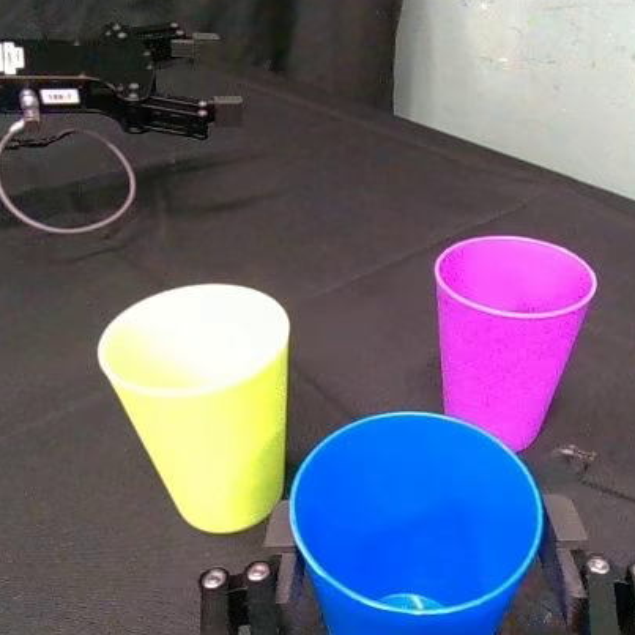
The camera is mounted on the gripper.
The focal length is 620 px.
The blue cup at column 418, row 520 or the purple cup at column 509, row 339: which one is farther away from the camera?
purple cup
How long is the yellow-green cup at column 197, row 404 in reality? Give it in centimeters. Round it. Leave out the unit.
9
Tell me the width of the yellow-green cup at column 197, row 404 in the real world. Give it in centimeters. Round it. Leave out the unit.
5
